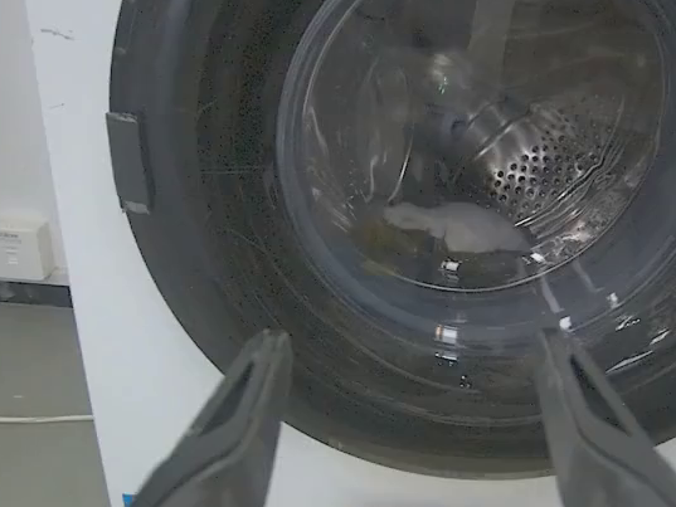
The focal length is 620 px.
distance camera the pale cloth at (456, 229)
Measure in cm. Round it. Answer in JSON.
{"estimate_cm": 48}
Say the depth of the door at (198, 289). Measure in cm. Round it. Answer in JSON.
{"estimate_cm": 44}
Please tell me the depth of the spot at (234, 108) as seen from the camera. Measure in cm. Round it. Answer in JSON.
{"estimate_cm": 41}
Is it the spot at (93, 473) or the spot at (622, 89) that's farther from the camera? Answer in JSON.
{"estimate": "spot at (93, 473)"}
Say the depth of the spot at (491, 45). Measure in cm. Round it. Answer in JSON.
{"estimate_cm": 42}
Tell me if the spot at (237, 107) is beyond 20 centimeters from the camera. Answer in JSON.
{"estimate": true}
